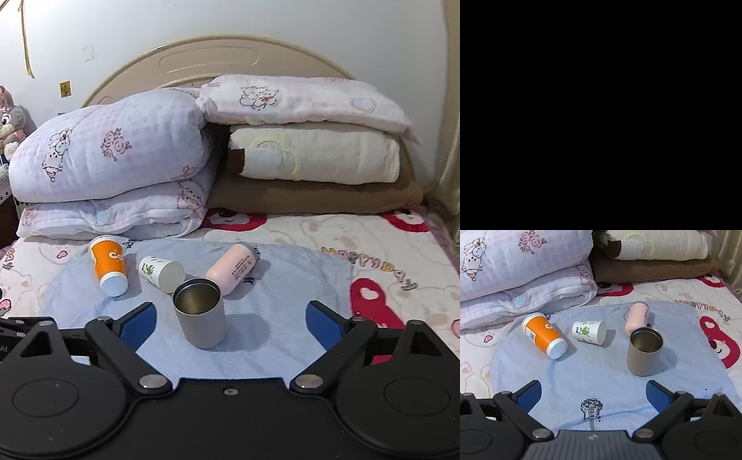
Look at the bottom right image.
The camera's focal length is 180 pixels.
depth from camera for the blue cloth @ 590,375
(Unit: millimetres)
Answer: Estimated at 441 mm.
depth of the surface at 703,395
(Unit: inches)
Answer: Estimated at 14.8 in.
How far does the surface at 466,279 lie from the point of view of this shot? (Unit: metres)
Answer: It's 0.412 m away.
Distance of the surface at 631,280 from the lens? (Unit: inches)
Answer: It's 27.9 in away.
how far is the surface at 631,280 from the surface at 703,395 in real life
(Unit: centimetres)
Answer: 53.4 cm
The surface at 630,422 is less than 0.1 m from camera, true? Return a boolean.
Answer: false
